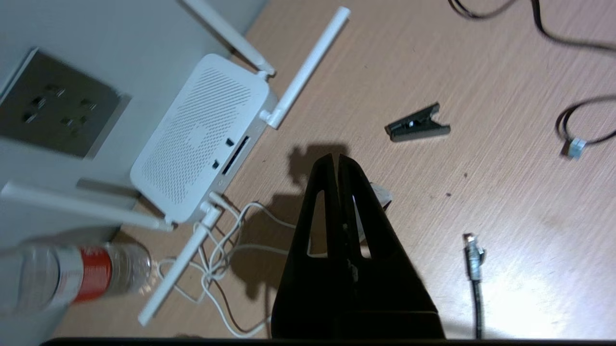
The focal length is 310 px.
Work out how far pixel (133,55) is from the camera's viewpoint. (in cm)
It's 33 centimeters away.

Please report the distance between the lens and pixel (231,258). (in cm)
The depth is 40 centimeters.

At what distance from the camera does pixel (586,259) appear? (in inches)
The camera is 11 inches from pixel (586,259).

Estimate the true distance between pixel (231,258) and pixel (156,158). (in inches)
7 inches

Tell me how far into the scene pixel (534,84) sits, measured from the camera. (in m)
It's roughly 0.33 meters from the lens.

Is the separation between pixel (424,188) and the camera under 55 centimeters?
Yes

